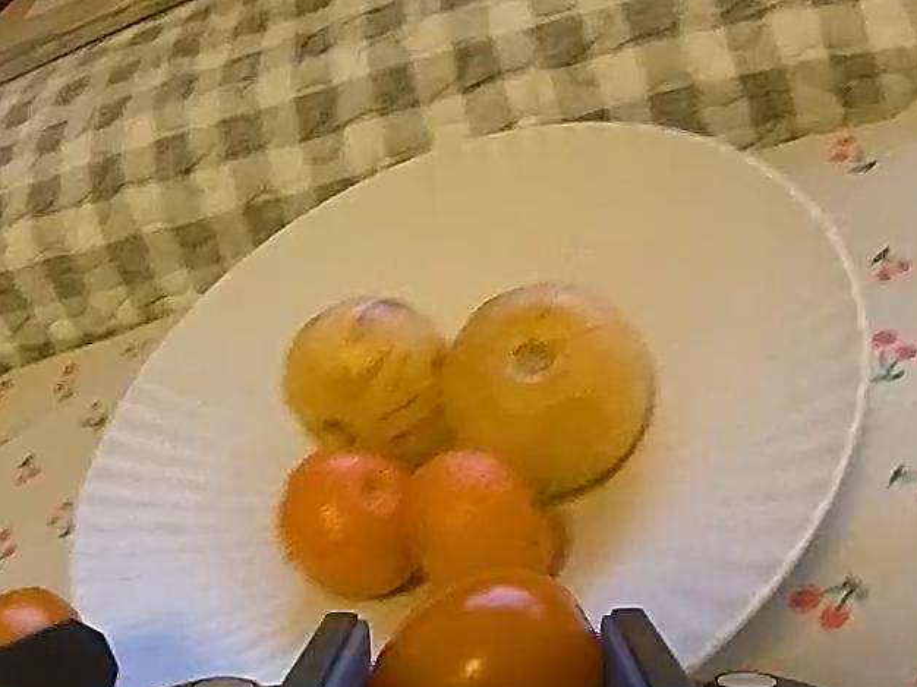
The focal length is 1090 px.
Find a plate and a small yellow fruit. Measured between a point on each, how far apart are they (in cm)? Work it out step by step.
Plate: at (730, 273), depth: about 27.3 cm
Small yellow fruit: at (544, 378), depth: about 25.3 cm
Gap in the image plane: about 5.6 cm
Depth gap = 27.3 - 25.3 = 2.0 cm
Distance = sqrt(gap in the image plane^2 + depth gap^2) = sqrt(5.6^2 + 2.0^2) = 5.9 cm
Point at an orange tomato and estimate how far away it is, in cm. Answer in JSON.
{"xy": [487, 683], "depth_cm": 13.2}
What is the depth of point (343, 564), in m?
0.259
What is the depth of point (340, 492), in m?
0.260
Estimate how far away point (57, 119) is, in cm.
43.3
